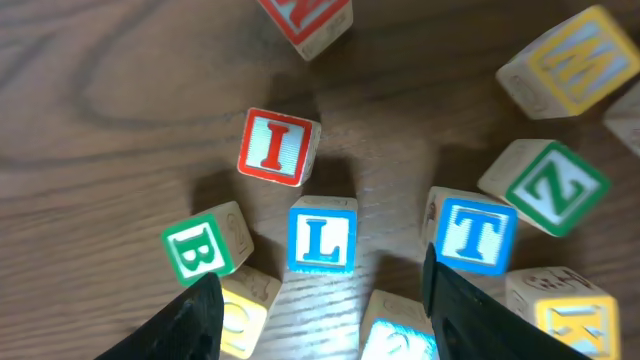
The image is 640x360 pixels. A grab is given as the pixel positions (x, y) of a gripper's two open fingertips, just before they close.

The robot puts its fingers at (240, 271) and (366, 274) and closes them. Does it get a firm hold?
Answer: No

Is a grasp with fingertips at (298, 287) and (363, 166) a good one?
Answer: Yes

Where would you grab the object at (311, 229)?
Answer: [[277, 224], [379, 229]]

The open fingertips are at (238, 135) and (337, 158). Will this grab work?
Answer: Yes

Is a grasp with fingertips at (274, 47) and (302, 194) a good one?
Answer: No

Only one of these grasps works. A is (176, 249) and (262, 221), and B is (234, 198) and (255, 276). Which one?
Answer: A

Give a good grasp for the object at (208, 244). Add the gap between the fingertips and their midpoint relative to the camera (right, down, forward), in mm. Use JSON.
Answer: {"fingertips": [[196, 283], [241, 183]], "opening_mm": 64, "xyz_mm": [-54, 31, 176]}

